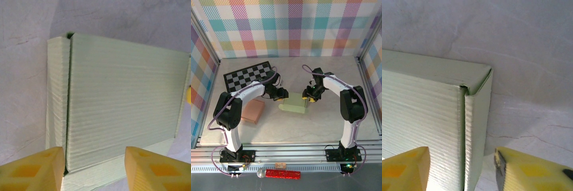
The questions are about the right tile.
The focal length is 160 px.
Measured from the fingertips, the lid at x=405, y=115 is 45 mm away.
